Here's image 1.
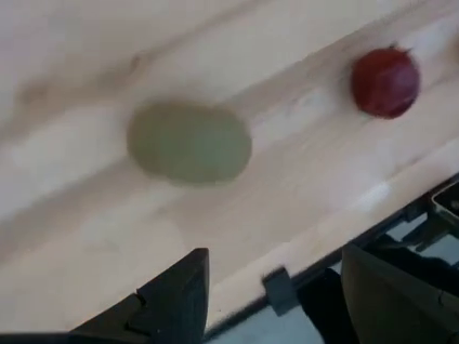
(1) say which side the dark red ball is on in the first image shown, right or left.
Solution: right
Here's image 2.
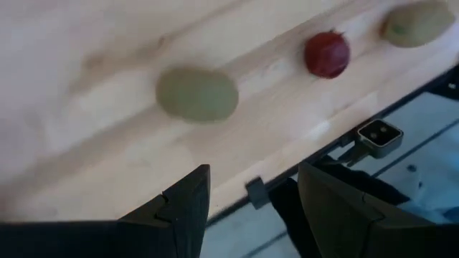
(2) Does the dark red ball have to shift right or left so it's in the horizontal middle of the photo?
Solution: left
